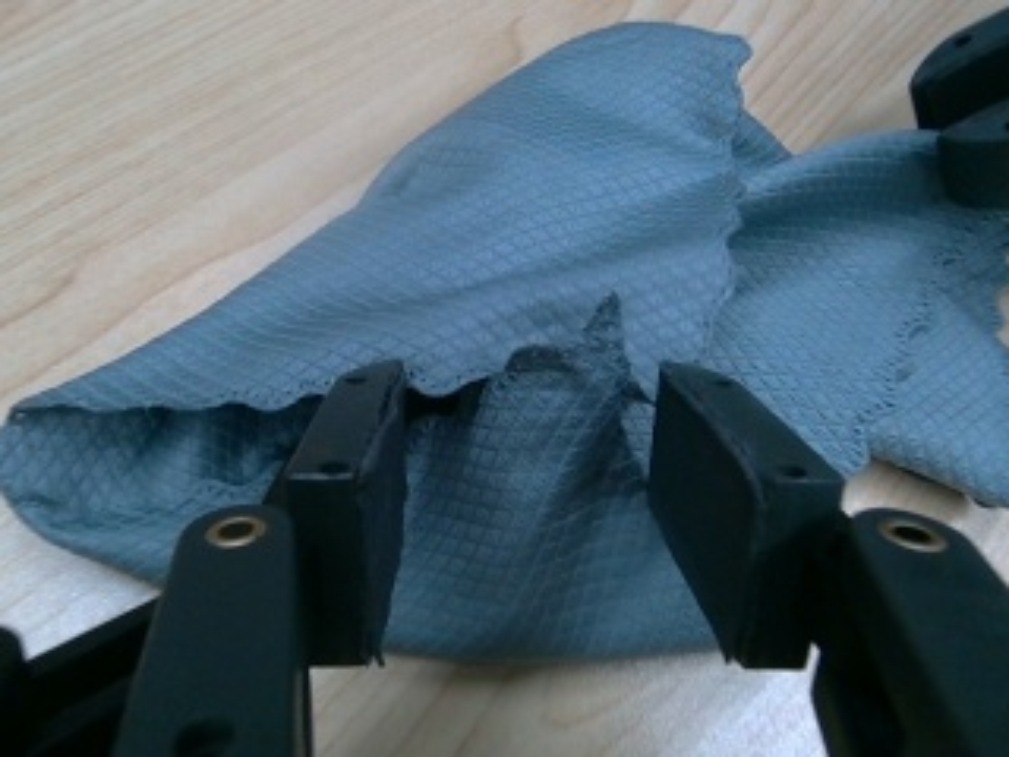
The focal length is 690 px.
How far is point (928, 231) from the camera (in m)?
0.15
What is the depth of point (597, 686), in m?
0.11
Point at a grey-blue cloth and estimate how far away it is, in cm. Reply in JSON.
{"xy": [594, 234], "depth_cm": 11.2}
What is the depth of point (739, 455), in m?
0.07
